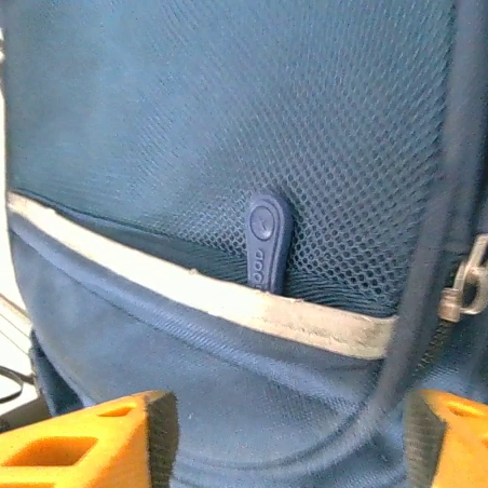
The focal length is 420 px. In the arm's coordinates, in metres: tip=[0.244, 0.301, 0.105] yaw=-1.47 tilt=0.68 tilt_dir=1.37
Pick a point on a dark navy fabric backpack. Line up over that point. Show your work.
Dark navy fabric backpack: pixel (294, 213)
Where the gripper would land: (355, 370)
Error right in the picture ≈ -0.021 m
Error up in the picture ≈ 0.040 m
Picture right, in the arm's axes = (cos(yaw), sin(yaw)) = (cos(-1.47), sin(-1.47)) = (0.101, -0.995)
Picture up, in the arm's axes = (-sin(yaw), cos(yaw)) = (0.995, 0.101)
Move = error right × picture right + error up × picture up = -0.021 × (0.101, -0.995) + 0.040 × (0.995, 0.101) = (0.038, 0.025) m
Target = tip + move = (0.244, 0.301) + (0.038, 0.025) = (0.282, 0.326) m
Distance to move = √(0.038² + 0.025²) = 0.045 m
Lined up before the move (within 0.02 m)? 0.045 ≥ 0.02, so no
